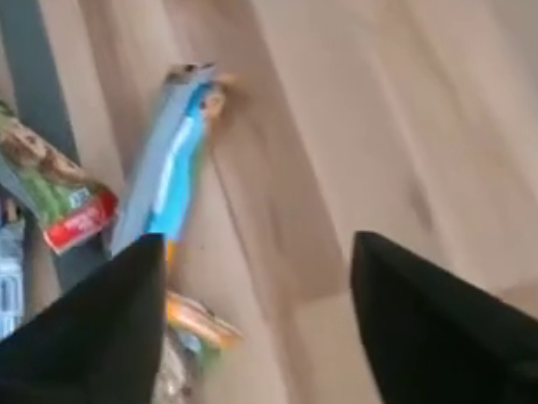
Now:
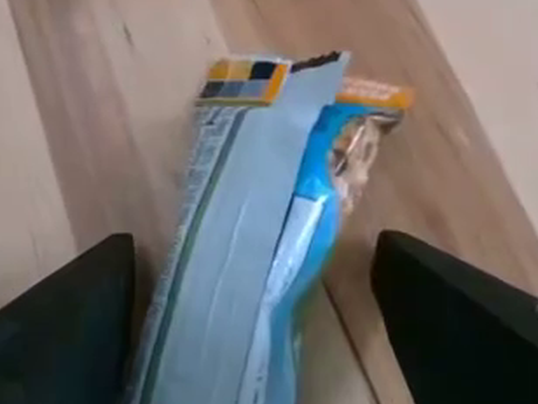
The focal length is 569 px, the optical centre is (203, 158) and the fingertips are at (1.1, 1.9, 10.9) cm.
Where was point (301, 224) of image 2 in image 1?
[185, 126]
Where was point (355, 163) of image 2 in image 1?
[209, 106]
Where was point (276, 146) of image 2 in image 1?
[182, 98]
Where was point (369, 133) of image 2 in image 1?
[217, 94]
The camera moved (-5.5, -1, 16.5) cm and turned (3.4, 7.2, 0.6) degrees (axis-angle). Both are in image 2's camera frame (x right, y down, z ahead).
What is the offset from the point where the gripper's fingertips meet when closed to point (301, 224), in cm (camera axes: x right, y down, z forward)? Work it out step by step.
Match in image 1: (185, 126)
Lens distortion: small
Corrected for the turn = (185, 126) rotated by (-3.4, -7.2, -0.6) degrees = (113, 160)
Parallax in x = 113 - 301 = -188 px
Pixels from centre = 113 - 203 = -90 px
Depth = (focal length · move right - pixels from centre · move ahead) / parallax = (569 · (-5.5) - (-90) · 16.5) / (-188) = (-3129.5 - (-1485)) / (-188) = -1644.5 / (-188) = 8.7 cm
Right of the camera = (x - centre x) · depth / focal length = (301 - 203) · 8.7 / 569 = 1.5 cm
Down from the camera = (y - centre y) · depth / focal length = (224 - 158) · 8.7 / 569 = 1.0 cm
From the fingertips = (right, down, depth) - fingertips = (1.5, 1.0, 8.7) - (1.1, 1.9, 10.9) = (0.4, -0.9, -2.2) cm
Would closing now pinch that exact spot? maybe
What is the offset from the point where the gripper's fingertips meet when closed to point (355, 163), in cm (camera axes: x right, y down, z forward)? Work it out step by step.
Match in image 1: (209, 106)
Lens distortion: small
Corrected for the turn = (209, 106) rotated by (-3.4, -7.2, -0.6) degrees = (137, 140)
Parallax in x = 137 - 355 = -218 px
Pixels from centre = 137 - 203 = -66 px
Depth = (focal length · move right - pixels from centre · move ahead) / parallax = (569 · (-5.5) - (-66) · 16.5) / (-218) = (-3129.5 - (-1089)) / (-218) = -2040.5 / (-218) = 9.4 cm
Right of the camera = (x - centre x) · depth / focal length = (355 - 203) · 9.4 / 569 = 2.5 cm
Down from the camera = (y - centre y) · depth / focal length = (163 - 158) · 9.4 / 569 = 0.1 cm
From the fingertips = (right, down, depth) - fingertips = (2.5, 0.1, 9.4) - (1.1, 1.9, 10.9) = (1.4, -1.8, -1.5) cm
Would closing now pinch that exact spot? no
